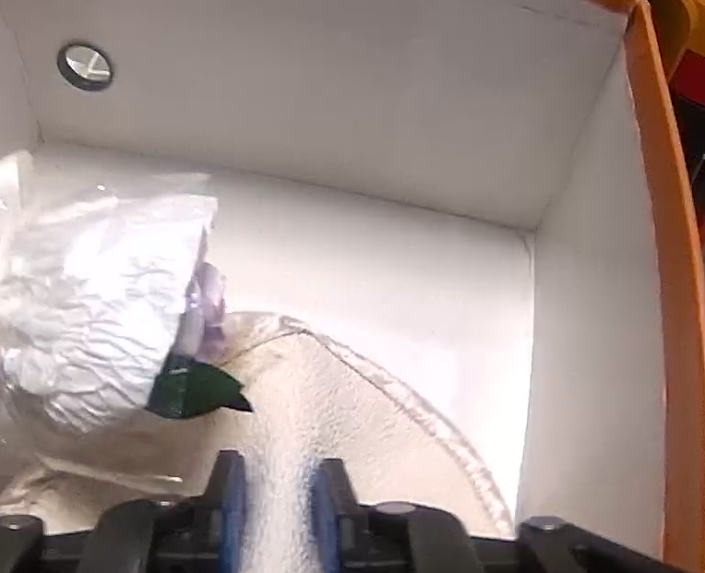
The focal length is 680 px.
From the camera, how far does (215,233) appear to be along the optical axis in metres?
0.255

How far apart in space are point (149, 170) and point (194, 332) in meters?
0.161

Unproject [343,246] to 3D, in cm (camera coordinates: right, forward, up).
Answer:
(-0.3, 25.7, 1.5)

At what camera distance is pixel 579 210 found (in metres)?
0.210

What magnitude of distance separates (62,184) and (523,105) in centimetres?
18.0

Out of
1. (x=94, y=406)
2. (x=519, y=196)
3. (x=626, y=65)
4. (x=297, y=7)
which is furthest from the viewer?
(x=519, y=196)

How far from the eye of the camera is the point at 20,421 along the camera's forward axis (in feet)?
0.423

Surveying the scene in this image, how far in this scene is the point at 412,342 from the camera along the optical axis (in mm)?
238

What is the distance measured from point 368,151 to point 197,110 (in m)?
0.065

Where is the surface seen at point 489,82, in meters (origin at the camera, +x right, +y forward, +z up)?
(0.044, 0.212, 0.065)

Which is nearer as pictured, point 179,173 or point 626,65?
point 626,65

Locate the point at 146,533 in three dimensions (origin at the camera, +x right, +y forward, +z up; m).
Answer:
(-0.026, 0.083, -0.032)

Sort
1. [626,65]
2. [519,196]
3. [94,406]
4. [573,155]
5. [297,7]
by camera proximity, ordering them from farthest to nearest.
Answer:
[519,196] > [573,155] > [297,7] > [626,65] > [94,406]

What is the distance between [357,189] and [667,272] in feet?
0.499

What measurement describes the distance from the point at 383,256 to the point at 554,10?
0.363 ft

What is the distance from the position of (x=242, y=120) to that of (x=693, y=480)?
0.647 feet

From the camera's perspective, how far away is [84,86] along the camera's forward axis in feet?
0.801

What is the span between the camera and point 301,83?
0.227 m

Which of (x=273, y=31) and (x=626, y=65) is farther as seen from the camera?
(x=273, y=31)

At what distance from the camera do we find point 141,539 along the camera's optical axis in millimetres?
82

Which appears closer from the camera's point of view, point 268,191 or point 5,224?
point 5,224

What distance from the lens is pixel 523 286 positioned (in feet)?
0.836

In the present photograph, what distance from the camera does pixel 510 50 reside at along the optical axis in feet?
0.653
